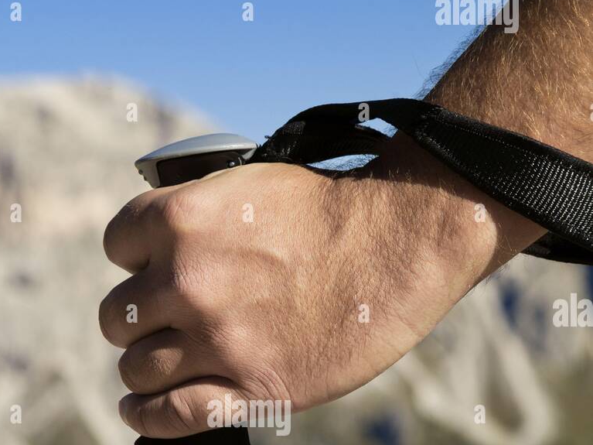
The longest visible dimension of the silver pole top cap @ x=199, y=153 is 4.4 centimetres.
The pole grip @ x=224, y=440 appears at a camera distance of 55.1 centimetres.
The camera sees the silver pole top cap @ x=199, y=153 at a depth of 55.6 centimetres.
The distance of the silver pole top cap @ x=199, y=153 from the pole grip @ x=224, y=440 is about 10.5 centimetres.
